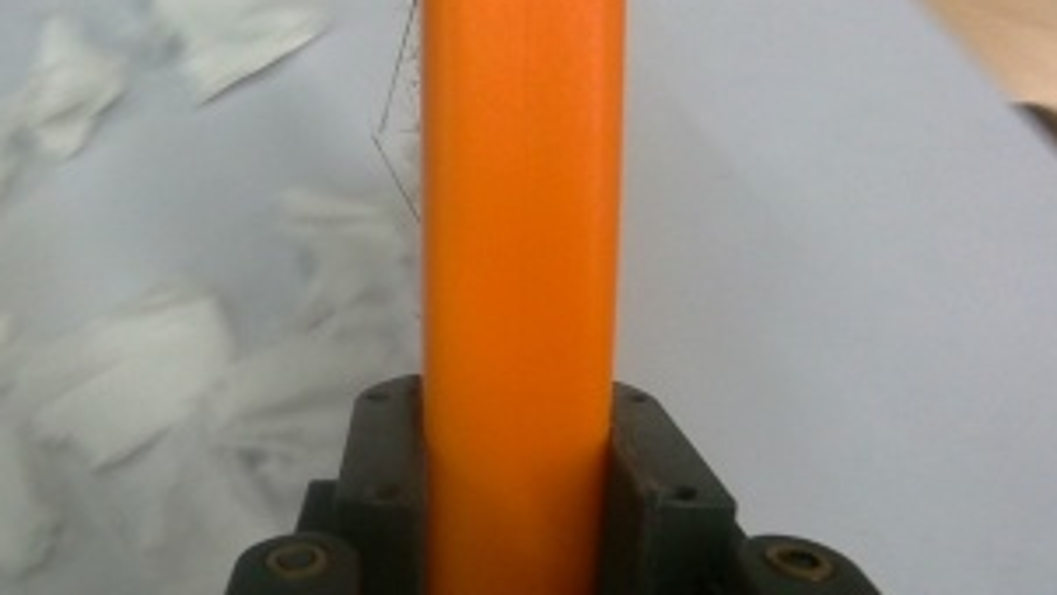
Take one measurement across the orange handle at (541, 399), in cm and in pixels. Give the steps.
True size ~ 2.2 cm
Opposite edges: (421, 399), (610, 399)
Size in pixels = 610 - 421 = 189 px
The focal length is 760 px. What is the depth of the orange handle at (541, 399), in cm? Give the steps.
Distance = focal length * true size / size in pixels = 760 * 2.2 / 189 = 8.8 cm
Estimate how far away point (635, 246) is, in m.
0.22
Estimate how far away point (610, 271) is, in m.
0.08
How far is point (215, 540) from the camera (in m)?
0.19
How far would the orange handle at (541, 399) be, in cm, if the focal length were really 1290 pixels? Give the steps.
Distance = focal length * true size / size in pixels = 1290 * 2.2 / 189 = 15.0 cm
